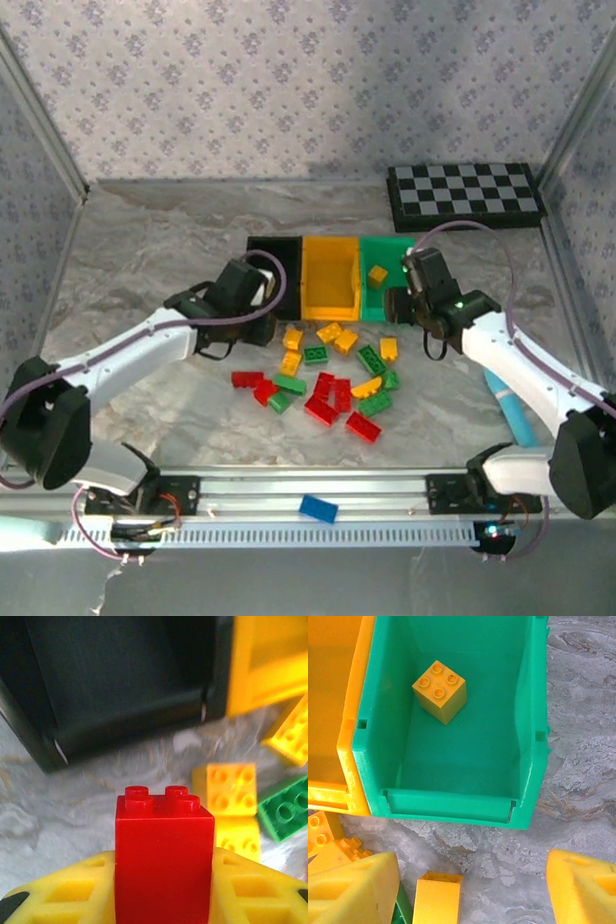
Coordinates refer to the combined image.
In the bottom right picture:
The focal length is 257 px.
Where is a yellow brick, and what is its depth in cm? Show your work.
Location: (437, 898)
Edge pixels: (415, 897), (459, 901)
Apparent size = sqrt((459 - 415)^2 + (901 - 897)^2) = 44 px
Actual size: about 3.2 cm
Distance from the camera = focal length * actual size / apparent size = 257 * 3.2 / 44 = 18.7 cm
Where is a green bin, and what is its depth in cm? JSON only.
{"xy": [449, 806], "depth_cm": 19.0}
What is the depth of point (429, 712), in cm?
23.8
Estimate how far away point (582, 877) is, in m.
0.07
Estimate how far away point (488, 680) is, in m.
0.25
